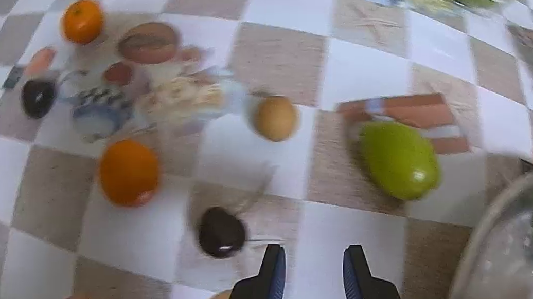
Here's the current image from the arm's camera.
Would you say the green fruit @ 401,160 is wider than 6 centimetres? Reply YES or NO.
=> NO
